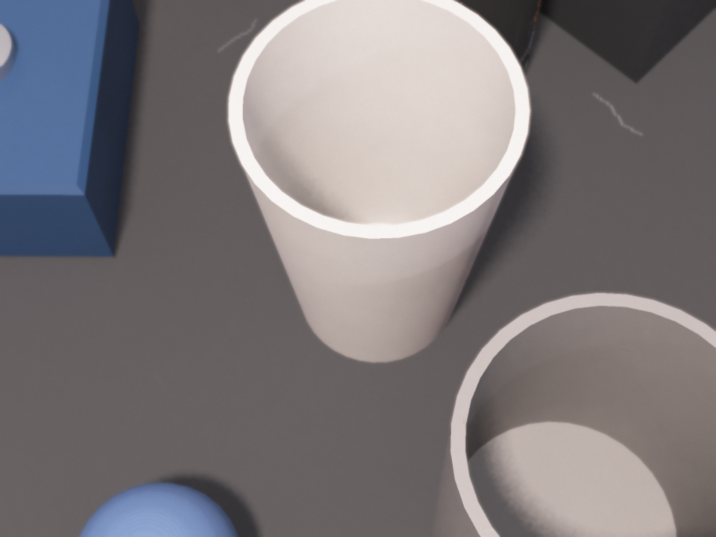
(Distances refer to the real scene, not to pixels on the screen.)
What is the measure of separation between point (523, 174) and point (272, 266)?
0.084m

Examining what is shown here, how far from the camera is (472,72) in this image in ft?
0.905

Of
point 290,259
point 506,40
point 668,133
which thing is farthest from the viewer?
point 668,133

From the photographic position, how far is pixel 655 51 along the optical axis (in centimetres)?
36.8

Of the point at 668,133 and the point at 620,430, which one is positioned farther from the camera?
the point at 668,133

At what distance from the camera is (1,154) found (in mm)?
318

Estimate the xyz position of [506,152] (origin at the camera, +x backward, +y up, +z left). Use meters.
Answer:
(-0.250, 0.025, -0.032)

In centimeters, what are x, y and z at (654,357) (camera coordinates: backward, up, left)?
(-26.7, -2.1, -6.9)

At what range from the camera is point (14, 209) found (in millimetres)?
323

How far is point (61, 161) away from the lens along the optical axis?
317 mm

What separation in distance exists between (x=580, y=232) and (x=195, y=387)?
125mm

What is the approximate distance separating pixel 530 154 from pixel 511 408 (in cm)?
9.8

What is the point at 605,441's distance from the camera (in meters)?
0.321

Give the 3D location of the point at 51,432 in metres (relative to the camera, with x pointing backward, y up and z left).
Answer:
(-0.329, -0.047, 0.087)

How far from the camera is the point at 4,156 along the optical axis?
1.044 ft

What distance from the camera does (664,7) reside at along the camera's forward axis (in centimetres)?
34.1

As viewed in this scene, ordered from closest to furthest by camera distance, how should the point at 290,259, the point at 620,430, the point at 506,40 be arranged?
the point at 290,259 < the point at 620,430 < the point at 506,40

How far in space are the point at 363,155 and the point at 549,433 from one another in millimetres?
93

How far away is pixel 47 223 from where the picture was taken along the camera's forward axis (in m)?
0.330

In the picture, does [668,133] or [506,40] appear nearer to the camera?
[506,40]

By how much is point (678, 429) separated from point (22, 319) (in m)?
0.190

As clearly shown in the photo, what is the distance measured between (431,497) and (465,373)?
0.124 ft
